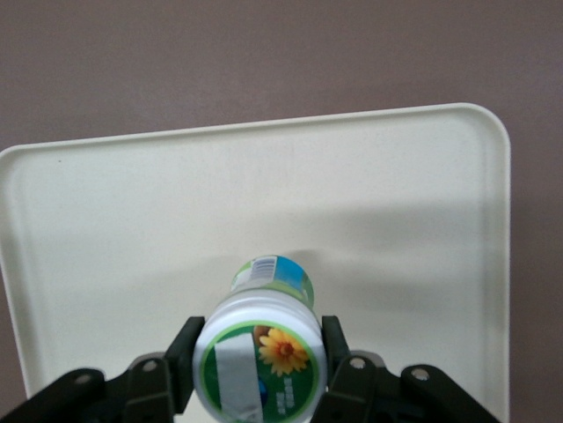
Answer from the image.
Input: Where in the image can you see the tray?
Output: (396, 194)
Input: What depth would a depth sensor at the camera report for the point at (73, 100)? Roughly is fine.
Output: roughly 26 centimeters
